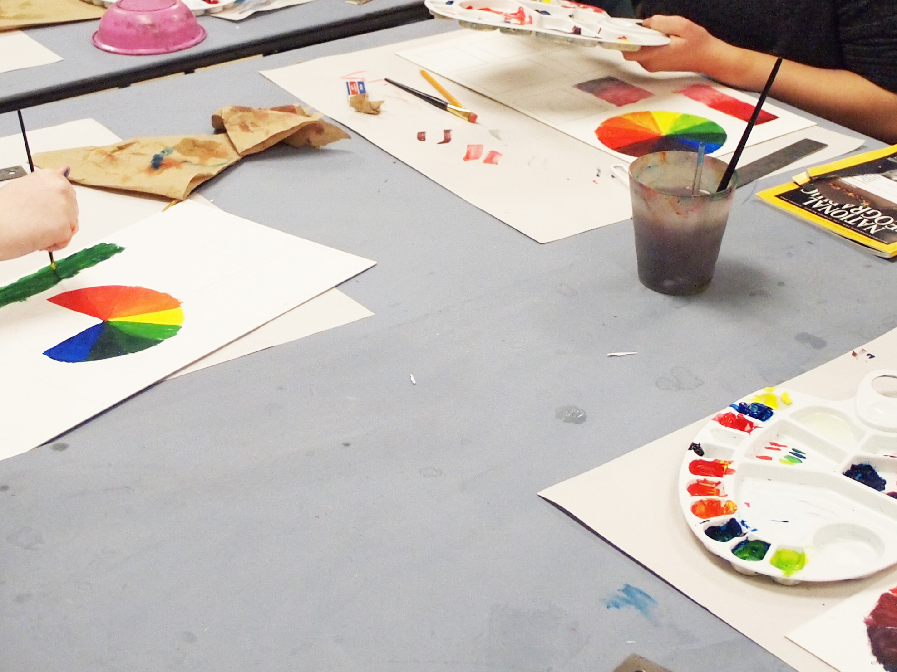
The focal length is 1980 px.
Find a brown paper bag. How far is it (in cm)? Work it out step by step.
Pixel: (146, 163)
Endpoints: (38, 165), (240, 158)
Apparent span = √((240 − 38)² + (165 − 158)²) = 202 px
True span ≈ 18.2 cm
Distance from the camera = focal length × true span ÷ apparent span = 1980 × 18.2 ÷ 202 = 178.4 cm
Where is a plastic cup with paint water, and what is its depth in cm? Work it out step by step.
Pixel: (677, 220)
Endpoints: (677, 152), (677, 293)
Apparent span = 293 − 152 = 141 px
True span ≈ 11.1 cm
Distance from the camera = focal length × true span ÷ apparent span = 1980 × 11.1 ÷ 141 = 155.9 cm
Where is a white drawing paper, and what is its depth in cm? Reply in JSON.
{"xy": [17, 348], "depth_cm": 150.7}
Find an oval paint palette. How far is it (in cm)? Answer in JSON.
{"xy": [829, 478], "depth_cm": 132.2}
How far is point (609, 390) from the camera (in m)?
1.442
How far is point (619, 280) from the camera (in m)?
1.595
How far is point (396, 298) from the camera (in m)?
1.571
